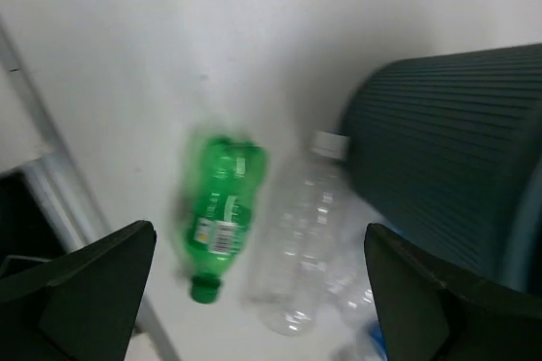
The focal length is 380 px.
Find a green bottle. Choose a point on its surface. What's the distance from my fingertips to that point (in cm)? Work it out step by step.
Where the fingertips would meet: pixel (257, 230), depth: about 14.9 cm
Green bottle: pixel (234, 164), depth: about 32.7 cm
Forward = object depth - fingertip depth = 32.7 - 14.9 = 17.8 cm
Right of the fingertips: about -2.6 cm
Down from the fingertips: about -3.6 cm
Straight-line distance = sqrt(forward^2 + right^2 + down^2) = sqrt(17.8^2 + (-2.6)^2 + (-3.6)^2) = 18.3 cm
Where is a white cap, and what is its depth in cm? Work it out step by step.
Location: (331, 145)
Edge pixels: (313, 141), (347, 149)
Span in the image = sqrt((347 - 313)^2 + (149 - 141)^2) = 35 px
Actual span: about 3.4 cm
Depth = focal length * actual span / span in the image = 380 * 3.4 / 35 = 36.9 cm
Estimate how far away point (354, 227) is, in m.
0.445
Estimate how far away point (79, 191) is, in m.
0.346
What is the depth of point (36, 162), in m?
0.328
